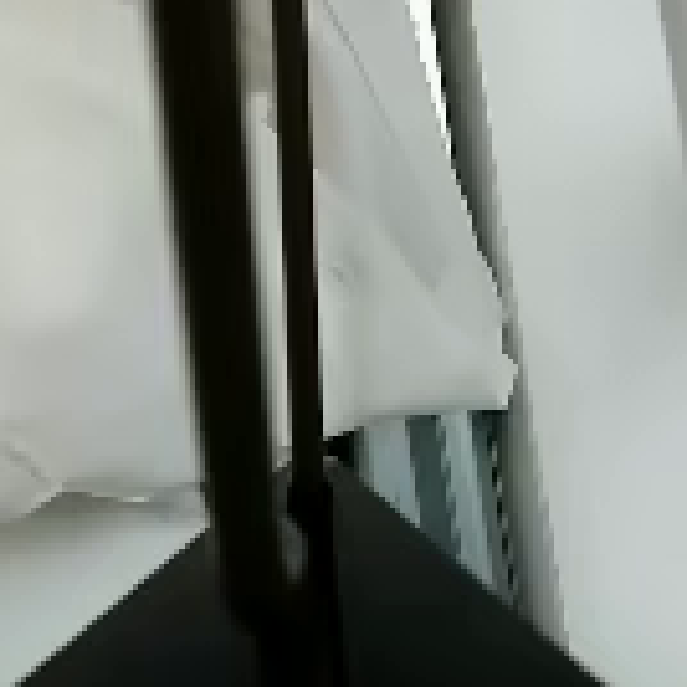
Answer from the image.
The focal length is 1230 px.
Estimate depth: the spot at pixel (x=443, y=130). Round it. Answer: Looks like 30 centimeters.
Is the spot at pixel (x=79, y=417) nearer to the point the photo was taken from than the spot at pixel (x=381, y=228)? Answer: yes
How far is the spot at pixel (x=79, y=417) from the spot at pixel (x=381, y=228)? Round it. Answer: I'd say 8 centimeters.
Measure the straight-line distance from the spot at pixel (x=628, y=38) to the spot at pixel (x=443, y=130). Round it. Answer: Estimated: 6 centimeters.
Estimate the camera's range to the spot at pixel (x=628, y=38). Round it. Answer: It's 33 centimeters away.
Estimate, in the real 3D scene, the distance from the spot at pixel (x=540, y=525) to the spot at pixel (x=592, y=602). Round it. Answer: Close to 2 centimeters.
